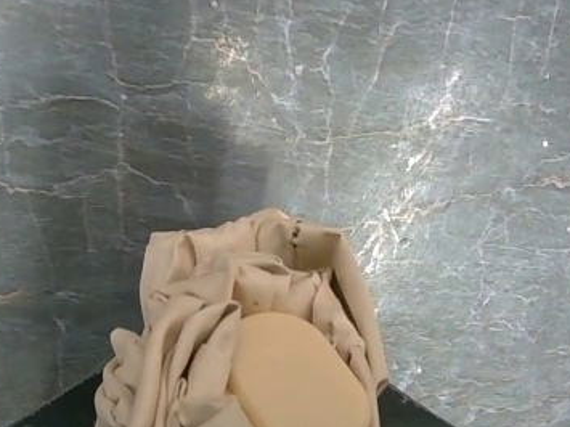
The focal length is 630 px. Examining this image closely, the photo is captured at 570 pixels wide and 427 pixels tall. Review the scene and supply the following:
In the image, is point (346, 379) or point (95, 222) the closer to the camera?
point (346, 379)

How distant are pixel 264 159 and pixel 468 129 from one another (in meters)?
0.05

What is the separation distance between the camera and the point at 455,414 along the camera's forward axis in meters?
0.20

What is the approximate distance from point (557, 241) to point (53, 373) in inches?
5.38

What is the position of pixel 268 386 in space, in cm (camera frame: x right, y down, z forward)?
(-0.2, 2.4, 8.6)

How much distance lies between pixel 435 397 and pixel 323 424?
116mm

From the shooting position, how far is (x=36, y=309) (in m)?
0.14

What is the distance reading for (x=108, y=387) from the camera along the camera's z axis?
9.6 centimetres

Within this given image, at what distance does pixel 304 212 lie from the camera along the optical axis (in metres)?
0.15

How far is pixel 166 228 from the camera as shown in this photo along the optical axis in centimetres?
13.7

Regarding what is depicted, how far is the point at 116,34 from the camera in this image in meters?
0.12

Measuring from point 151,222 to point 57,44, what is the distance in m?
0.04

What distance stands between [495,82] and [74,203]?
9.8cm

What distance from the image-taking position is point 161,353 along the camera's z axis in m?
0.09

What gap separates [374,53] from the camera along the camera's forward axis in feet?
0.45

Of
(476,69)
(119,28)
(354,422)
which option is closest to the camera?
(354,422)

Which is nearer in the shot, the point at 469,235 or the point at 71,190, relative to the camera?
the point at 71,190

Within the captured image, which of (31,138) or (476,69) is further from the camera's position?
(476,69)

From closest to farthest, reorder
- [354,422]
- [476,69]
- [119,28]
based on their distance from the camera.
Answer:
[354,422] → [119,28] → [476,69]

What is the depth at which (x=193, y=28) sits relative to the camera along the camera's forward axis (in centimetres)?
12.2

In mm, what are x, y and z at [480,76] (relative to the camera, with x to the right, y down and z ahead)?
(44, -31, 147)

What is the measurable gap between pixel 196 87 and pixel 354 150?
3.9 cm

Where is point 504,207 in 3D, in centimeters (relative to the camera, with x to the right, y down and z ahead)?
(5.6, -0.1, 16.6)
